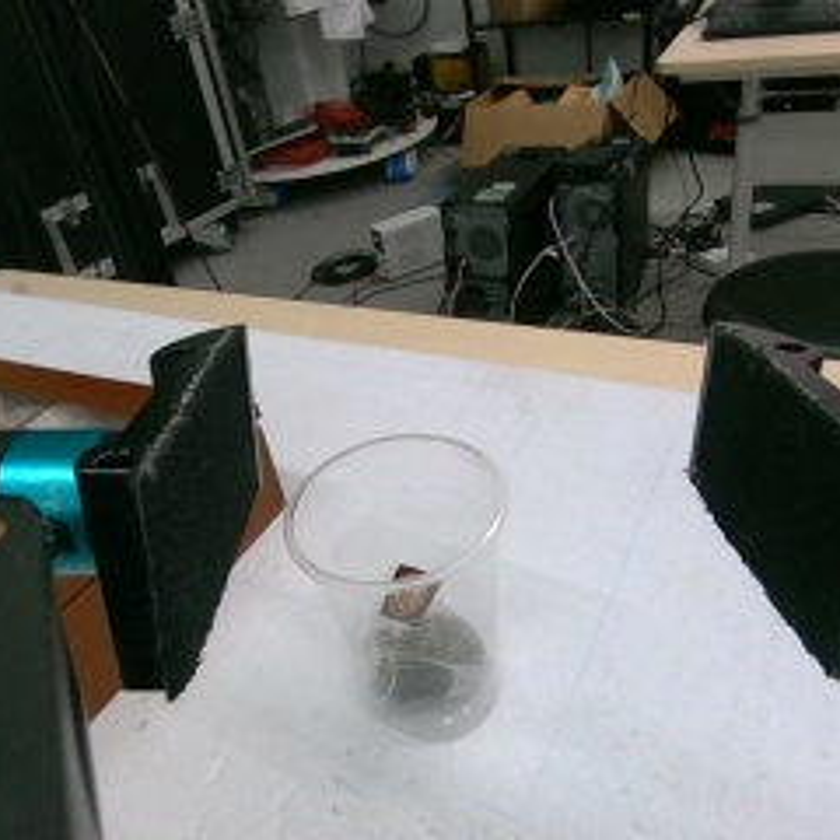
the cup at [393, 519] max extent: 10 centimeters
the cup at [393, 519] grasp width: 6 centimeters
